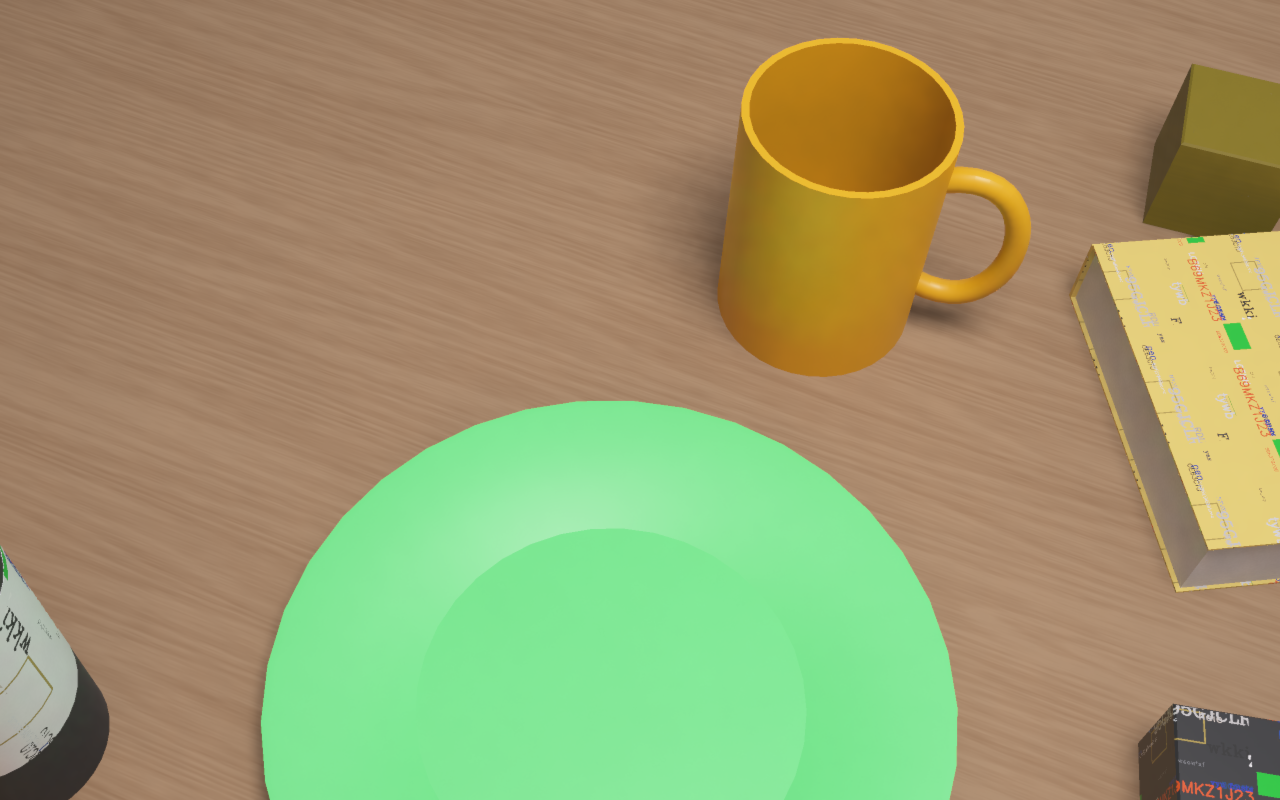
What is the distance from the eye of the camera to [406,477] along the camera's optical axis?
0.56m

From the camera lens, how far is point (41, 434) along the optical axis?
58.0cm

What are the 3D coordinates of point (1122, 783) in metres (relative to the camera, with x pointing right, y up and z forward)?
(0.171, -0.136, 0.515)

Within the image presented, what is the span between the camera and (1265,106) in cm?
63.5

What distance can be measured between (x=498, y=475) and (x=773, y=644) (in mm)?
124

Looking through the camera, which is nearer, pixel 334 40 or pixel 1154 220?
pixel 1154 220

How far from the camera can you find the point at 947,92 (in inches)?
21.61

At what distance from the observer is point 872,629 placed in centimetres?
53.2

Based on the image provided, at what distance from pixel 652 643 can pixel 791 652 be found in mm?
51

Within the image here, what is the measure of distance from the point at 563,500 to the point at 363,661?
3.86 inches

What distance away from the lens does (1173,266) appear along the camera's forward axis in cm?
60.4

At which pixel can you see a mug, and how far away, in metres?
(841, 248), 0.540 metres

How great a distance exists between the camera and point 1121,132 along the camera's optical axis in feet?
2.28

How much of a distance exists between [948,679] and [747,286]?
174mm

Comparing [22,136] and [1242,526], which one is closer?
[1242,526]

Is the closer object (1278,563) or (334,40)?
(1278,563)

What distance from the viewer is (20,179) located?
65.5 cm

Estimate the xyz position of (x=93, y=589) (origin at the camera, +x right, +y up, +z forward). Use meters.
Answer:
(-0.205, -0.071, 0.543)
